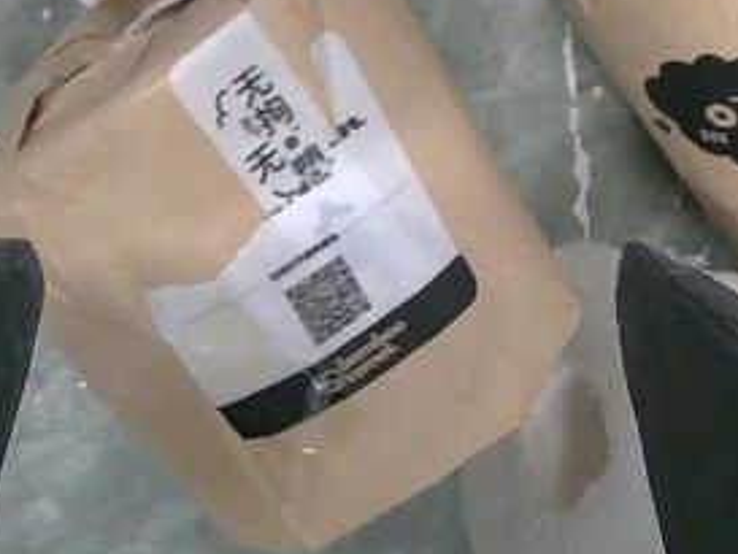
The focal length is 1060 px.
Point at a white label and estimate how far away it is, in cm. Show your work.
Location: (374, 231)
Opposite edges: (184, 58), (359, 384)
Size in the image = √((359 − 184)² + (384 − 58)²) = 370 px
True size ≈ 7.6 cm
Distance from the camera = focal length × true size ÷ size in the image = 1060 × 7.6 ÷ 370 = 21.8 cm
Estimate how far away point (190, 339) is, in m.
0.212
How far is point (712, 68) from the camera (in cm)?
26.5
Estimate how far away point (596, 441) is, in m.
0.287
